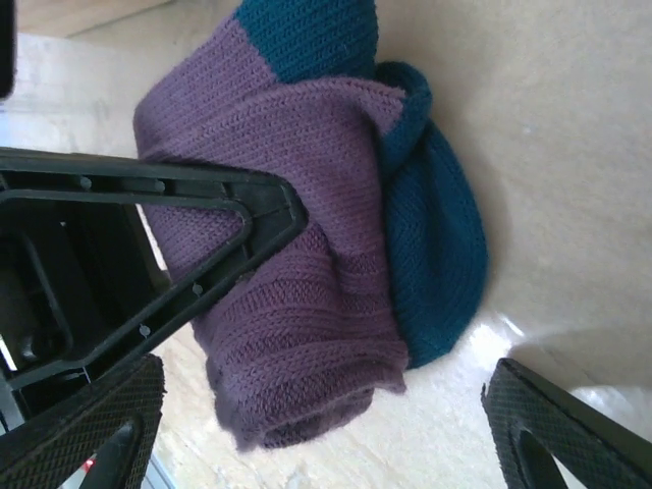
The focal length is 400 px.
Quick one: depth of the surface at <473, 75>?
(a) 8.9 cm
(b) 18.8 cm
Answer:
a
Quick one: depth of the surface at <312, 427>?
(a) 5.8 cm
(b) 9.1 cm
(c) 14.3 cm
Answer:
b
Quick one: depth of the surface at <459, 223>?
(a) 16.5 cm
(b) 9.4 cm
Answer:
b
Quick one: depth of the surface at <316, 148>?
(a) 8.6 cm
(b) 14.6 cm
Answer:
a
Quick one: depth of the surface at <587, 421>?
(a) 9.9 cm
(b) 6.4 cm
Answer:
b
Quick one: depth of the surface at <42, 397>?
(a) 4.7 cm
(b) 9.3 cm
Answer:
b
